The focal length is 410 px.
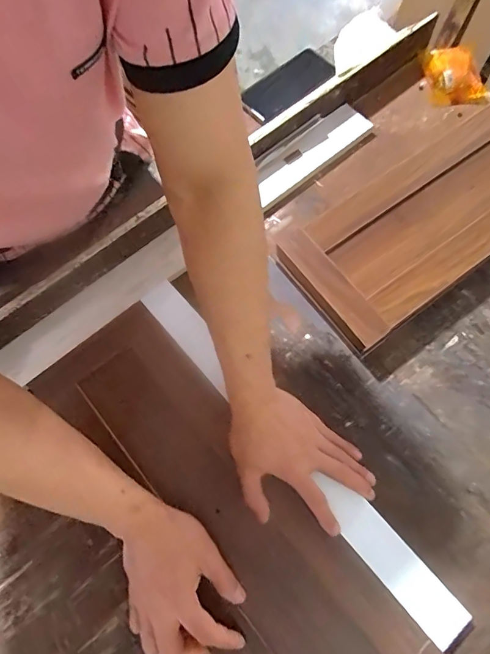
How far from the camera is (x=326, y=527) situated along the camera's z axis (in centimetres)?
43.3

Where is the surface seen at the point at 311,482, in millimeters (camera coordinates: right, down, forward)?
(70, 164, 433)

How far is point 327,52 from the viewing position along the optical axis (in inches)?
27.60

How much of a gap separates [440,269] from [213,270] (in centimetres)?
31.3

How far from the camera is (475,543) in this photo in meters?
0.448

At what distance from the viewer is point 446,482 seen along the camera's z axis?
46.9 centimetres

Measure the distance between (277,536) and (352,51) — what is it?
2.399 feet

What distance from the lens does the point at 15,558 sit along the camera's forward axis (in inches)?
17.85

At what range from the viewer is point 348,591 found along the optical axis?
425 millimetres

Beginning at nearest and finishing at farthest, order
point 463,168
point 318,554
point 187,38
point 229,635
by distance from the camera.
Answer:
point 187,38, point 229,635, point 318,554, point 463,168

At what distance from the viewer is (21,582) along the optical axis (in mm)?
446

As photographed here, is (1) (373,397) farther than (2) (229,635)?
Yes

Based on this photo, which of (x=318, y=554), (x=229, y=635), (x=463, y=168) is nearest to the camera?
(x=229, y=635)

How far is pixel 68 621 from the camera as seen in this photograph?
432 mm

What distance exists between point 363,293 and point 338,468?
20.8 centimetres

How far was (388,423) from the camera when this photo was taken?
1.624 ft

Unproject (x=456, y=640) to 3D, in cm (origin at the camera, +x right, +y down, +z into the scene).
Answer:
(21.2, 31.4, 40.9)

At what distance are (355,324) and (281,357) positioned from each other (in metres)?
0.101

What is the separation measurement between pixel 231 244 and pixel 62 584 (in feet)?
1.345

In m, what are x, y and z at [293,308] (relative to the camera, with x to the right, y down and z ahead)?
(0.065, -0.025, 0.545)

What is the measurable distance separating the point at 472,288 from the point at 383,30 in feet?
1.471

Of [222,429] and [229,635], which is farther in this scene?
[222,429]

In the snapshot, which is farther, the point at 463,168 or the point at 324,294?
the point at 463,168
